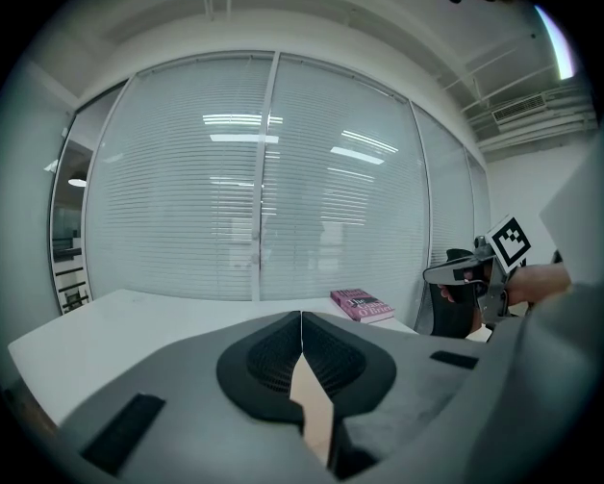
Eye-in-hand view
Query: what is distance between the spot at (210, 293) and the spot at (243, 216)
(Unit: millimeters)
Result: Approx. 365 millimeters
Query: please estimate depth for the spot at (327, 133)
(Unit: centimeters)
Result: Approx. 64.2 centimeters
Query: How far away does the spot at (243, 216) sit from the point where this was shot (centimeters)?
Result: Approx. 57.3 centimeters
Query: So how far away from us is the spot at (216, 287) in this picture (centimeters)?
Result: Approx. 55.7 centimeters
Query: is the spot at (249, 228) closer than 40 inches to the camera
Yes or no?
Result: Yes
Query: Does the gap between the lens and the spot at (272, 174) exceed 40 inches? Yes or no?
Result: No
